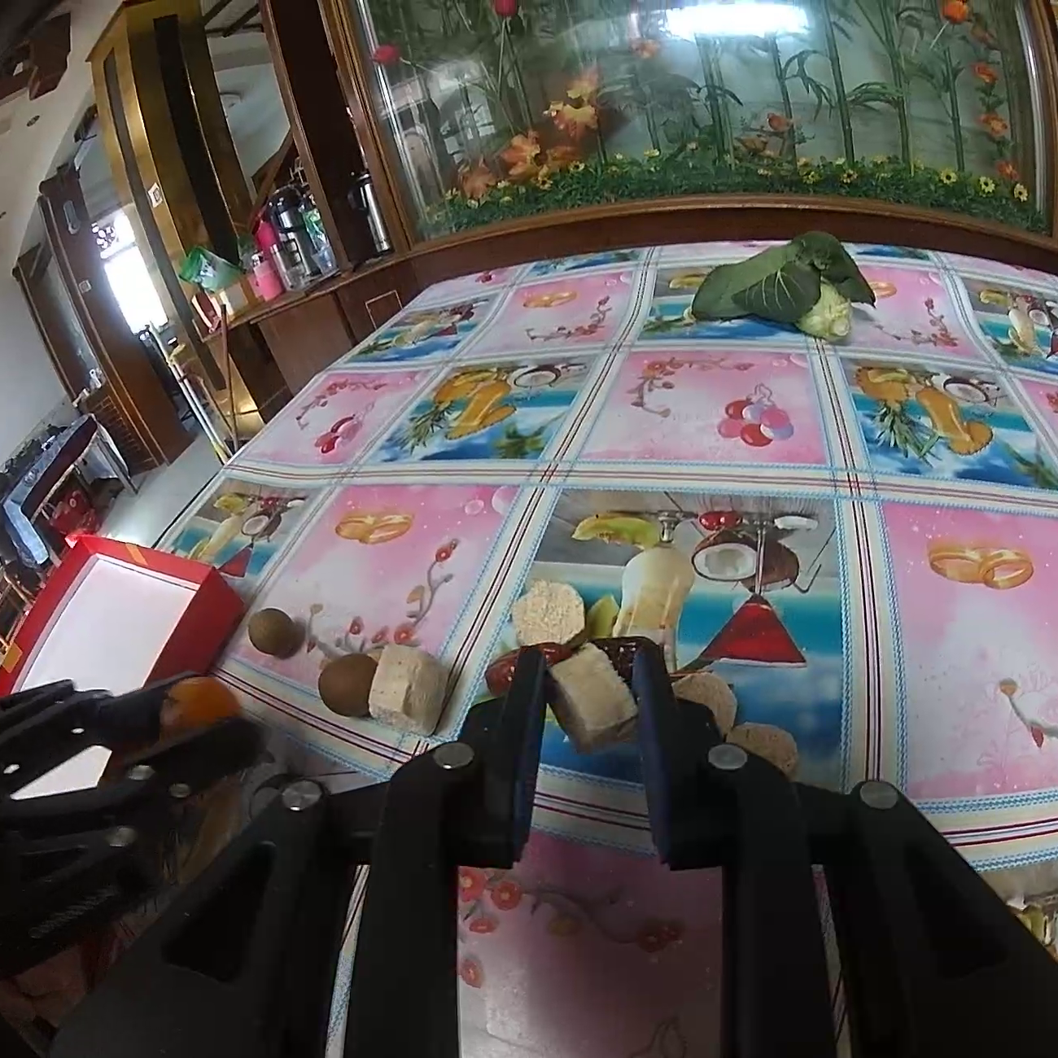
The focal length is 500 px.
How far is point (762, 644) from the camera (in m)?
0.158
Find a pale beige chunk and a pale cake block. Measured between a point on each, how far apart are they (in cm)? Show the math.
Pale beige chunk: pixel (593, 706), depth ~ 10.8 cm
Pale cake block: pixel (548, 611), depth ~ 16.9 cm
Difference across the image ~ 1.9 cm
Depth difference = 16.9 - 10.8 = 6.1 cm
Straight-line distance = sqrt(difference across the image**2 + depth difference**2) = sqrt(1.9**2 + 6.1**2) = 6.4 cm
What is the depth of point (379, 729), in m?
0.162
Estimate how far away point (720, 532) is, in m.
0.197
